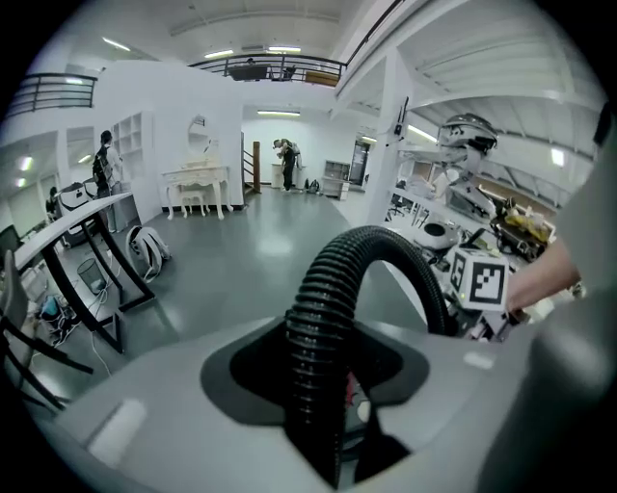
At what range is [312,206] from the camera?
9.785ft

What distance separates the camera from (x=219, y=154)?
185.4cm

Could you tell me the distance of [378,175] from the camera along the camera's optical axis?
1392 millimetres

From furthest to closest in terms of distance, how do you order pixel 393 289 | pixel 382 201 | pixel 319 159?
pixel 319 159, pixel 382 201, pixel 393 289

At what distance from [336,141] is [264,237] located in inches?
179.07

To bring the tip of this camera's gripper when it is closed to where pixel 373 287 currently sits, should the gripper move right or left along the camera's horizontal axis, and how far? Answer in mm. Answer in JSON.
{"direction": "right", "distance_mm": 503}

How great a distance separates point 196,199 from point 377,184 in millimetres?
2796

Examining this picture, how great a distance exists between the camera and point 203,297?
0.867 m

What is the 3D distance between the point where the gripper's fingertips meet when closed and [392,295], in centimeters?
123.1

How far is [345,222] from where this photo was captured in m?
2.369

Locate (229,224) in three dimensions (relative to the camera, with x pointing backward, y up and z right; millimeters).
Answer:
(-1867, 297, -1166)

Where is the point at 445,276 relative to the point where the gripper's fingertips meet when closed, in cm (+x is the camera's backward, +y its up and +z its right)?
(-64.5, -15.2, 87.1)

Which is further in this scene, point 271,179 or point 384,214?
point 271,179

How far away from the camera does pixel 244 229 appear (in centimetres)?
179.2

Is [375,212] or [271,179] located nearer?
[375,212]

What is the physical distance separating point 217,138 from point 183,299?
2345 millimetres

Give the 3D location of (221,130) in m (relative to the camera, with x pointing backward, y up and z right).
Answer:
(-1.683, 1.804, -1.429)

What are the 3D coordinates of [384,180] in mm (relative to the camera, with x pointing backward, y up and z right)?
(-1398, 706, 763)

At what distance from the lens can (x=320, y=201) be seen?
340.0 centimetres

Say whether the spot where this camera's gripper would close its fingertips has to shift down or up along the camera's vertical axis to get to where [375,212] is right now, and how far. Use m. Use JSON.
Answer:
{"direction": "up", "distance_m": 0.447}

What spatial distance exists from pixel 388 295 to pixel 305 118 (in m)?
5.297

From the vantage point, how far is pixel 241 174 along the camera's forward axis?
214.0 centimetres

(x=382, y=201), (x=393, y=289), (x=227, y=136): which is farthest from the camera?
(x=227, y=136)

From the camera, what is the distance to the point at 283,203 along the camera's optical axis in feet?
9.620

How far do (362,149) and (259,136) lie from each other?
498.2 centimetres

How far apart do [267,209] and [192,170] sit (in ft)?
4.452
